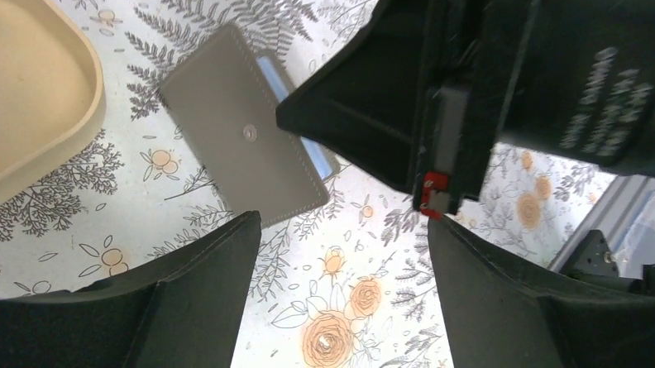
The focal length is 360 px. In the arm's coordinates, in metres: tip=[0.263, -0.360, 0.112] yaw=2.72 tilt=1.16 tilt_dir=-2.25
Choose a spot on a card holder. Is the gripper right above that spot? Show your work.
Card holder: pixel (217, 94)
Going straight down, the gripper lands at: (289, 226)
Gap right in the picture ≈ -0.045 m
Gap up in the picture ≈ 0.069 m
Picture right, in the arm's axes = (cos(yaw), sin(yaw)) = (cos(2.72), sin(2.72)) = (-0.912, 0.409)
Picture up, in the arm's axes = (-sin(yaw), cos(yaw)) = (-0.409, -0.912)
Move = gap right · picture right + gap up · picture up = -0.045 · (-0.912, 0.409) + 0.069 · (-0.409, -0.912) = (0.013, -0.081) m
Goal = tip + move = (0.263, -0.360) + (0.013, -0.081) = (0.276, -0.441) m
Distance to move = √(0.013² + (-0.081)²) = 0.082 m
Lined up (within 0.02 m)? 0.082 ≥ 0.02, so no
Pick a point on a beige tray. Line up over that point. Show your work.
Beige tray: pixel (50, 70)
Going straight down, the gripper lands at: (289, 226)
Gap right in the picture ≈ -0.126 m
Gap up in the picture ≈ 0.081 m
Picture right, in the arm's axes = (cos(yaw), sin(yaw)) = (cos(2.72), sin(2.72)) = (-0.912, 0.409)
Picture up, in the arm's axes = (-sin(yaw), cos(yaw)) = (-0.409, -0.912)
Move = gap right · picture right + gap up · picture up = -0.126 · (-0.912, 0.409) + 0.081 · (-0.409, -0.912) = (0.082, -0.125) m
Goal = tip + move = (0.263, -0.360) + (0.082, -0.125) = (0.345, -0.485) m
Distance to move = √(0.082² + (-0.125)²) = 0.149 m
Lined up already (within 0.02 m)? 0.149 ≥ 0.02, so no
